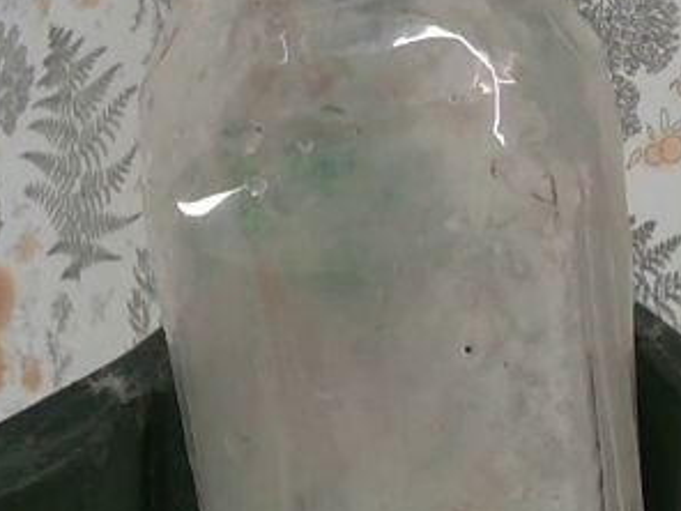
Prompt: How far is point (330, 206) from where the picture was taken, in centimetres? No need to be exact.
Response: approx. 9 centimetres

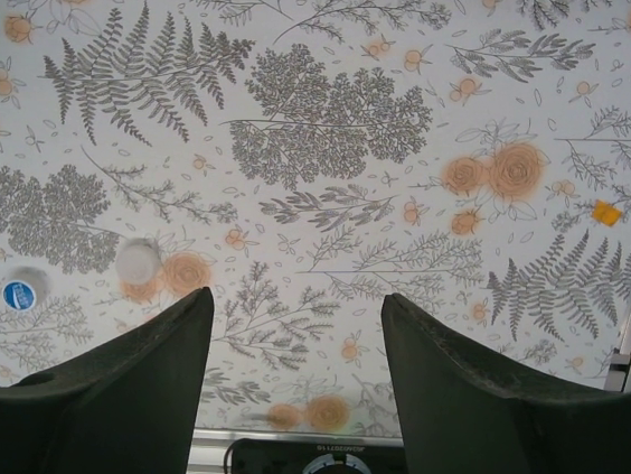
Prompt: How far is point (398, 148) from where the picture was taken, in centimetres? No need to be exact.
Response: approx. 35 centimetres

